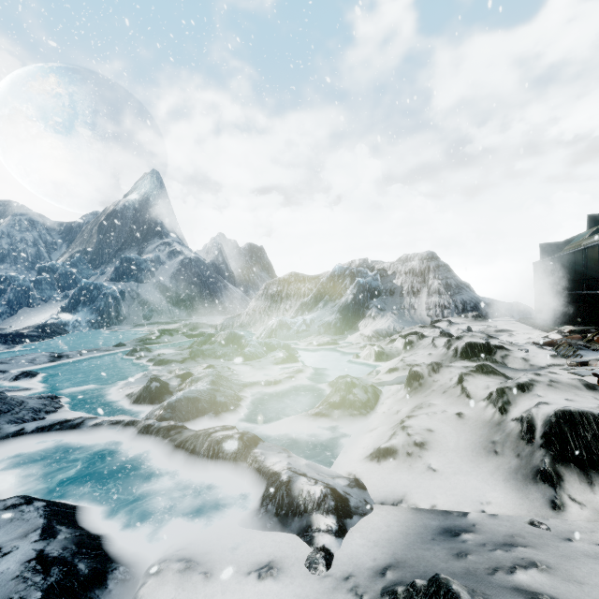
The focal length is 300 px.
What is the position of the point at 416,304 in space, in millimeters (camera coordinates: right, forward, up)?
(7758, 19781, -340)

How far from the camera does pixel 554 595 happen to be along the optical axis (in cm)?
178

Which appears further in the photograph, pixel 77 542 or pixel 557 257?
pixel 557 257

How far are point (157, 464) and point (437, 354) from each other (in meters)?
7.75

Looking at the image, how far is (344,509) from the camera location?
3.34 m

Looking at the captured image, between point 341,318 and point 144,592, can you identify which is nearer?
point 144,592

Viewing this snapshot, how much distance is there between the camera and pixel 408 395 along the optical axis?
6.50m

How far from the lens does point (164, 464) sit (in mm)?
4977

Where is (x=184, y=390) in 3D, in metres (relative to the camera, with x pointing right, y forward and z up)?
(-2.77, 7.24, -2.21)

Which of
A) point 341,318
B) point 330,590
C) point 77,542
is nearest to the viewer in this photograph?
point 330,590

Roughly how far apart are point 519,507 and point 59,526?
4844mm

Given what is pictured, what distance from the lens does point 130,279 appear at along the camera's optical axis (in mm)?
44875

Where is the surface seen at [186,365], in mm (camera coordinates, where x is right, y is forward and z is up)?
(-4525, 12016, -2647)

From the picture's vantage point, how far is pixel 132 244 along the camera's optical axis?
57.9 meters

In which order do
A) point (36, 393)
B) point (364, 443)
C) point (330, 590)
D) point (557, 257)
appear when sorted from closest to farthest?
point (330, 590) → point (364, 443) → point (36, 393) → point (557, 257)

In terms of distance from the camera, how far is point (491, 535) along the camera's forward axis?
269 cm

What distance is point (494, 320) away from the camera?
15875mm

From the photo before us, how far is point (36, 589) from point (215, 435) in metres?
2.82

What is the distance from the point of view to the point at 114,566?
2891 mm

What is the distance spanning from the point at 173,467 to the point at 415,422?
3.95m

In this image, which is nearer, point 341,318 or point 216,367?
point 216,367

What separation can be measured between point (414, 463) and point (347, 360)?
27.9 ft

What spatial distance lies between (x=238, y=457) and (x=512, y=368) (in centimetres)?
623
